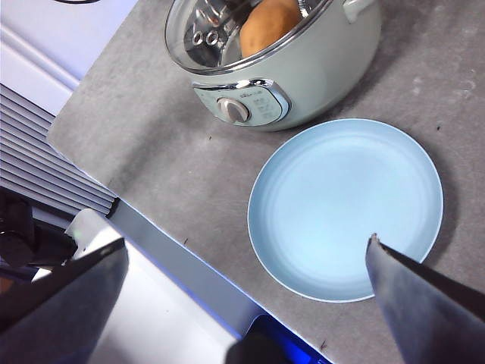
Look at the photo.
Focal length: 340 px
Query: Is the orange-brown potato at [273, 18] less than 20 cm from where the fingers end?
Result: no
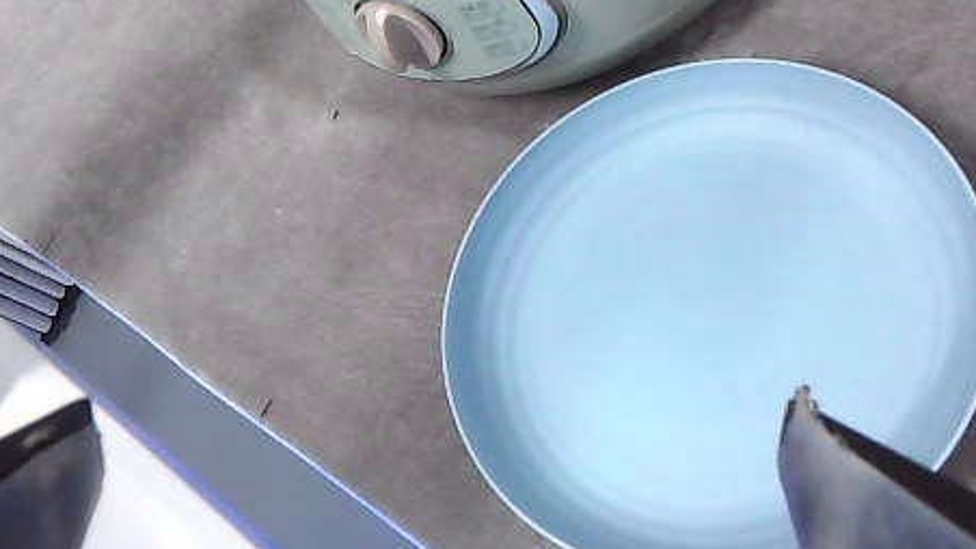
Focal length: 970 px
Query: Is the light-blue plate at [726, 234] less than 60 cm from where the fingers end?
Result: yes
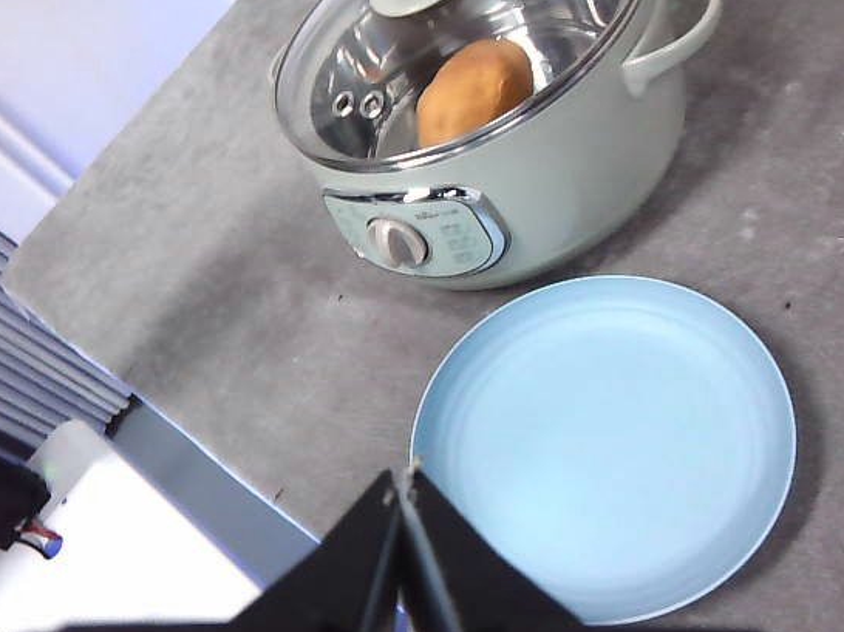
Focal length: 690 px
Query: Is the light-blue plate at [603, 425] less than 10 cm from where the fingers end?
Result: no
